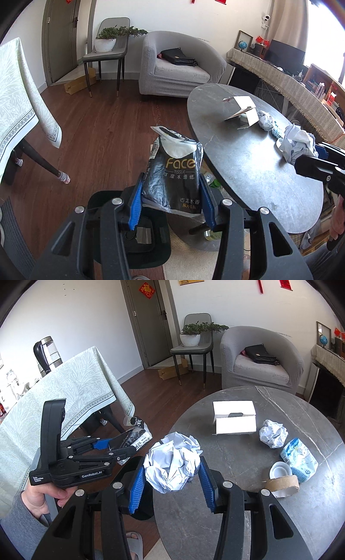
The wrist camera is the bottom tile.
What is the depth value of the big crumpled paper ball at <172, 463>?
10.6 centimetres.
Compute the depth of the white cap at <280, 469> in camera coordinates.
14.7 centimetres.
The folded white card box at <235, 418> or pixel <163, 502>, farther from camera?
The folded white card box at <235, 418>.
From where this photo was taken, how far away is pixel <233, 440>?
21.3 centimetres.
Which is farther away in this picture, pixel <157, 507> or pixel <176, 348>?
Pixel <176, 348>.
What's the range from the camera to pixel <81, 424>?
103.7 centimetres.
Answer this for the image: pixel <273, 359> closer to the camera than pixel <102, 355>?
Yes.
